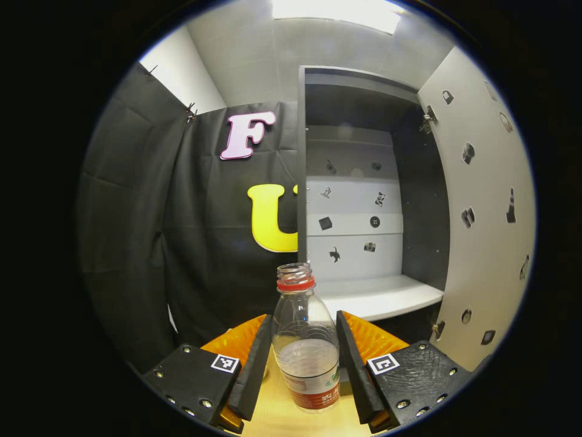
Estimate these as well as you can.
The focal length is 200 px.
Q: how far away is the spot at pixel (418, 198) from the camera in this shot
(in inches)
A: 19.2 inches.
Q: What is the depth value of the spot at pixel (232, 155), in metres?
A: 0.981 metres, roughly.
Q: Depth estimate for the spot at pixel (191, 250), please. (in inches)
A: 35.5 inches.
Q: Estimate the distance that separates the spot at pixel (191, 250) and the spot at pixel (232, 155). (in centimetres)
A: Roughly 62.4 centimetres.
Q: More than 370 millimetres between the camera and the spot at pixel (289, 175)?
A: yes
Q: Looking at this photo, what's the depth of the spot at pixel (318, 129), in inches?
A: Roughly 26.1 inches.
